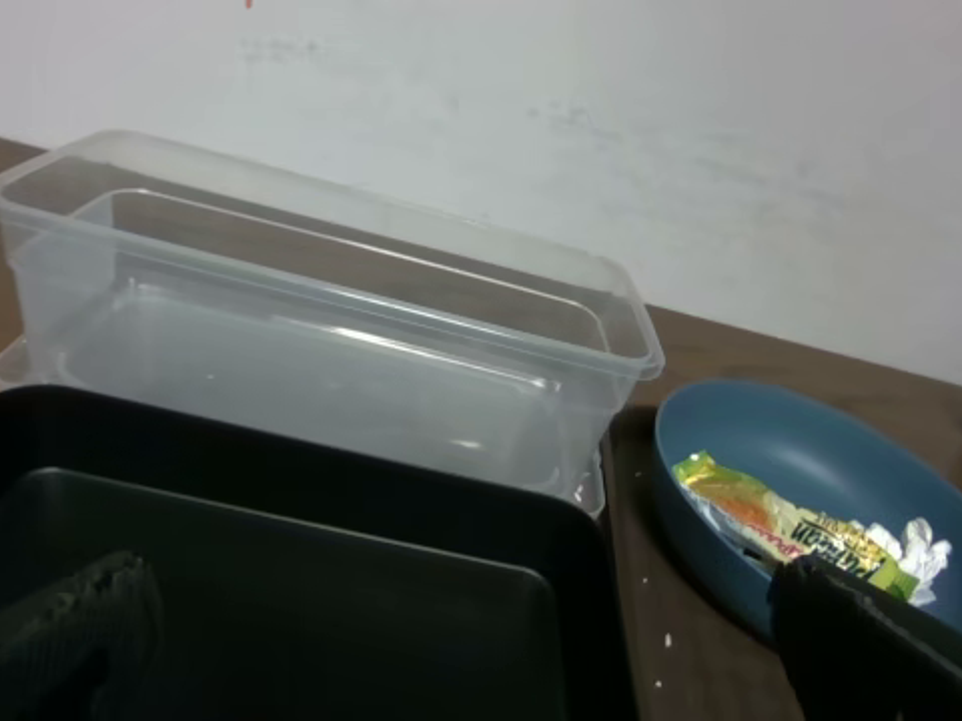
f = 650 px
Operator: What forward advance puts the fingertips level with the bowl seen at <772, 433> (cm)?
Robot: 29.5 cm.
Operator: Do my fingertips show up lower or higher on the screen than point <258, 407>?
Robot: Lower.
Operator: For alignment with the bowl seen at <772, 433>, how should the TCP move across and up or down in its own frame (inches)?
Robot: Right: 8.1 in, down: 6.3 in.
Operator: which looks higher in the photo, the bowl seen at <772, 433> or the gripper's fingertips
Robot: The bowl seen at <772, 433>.
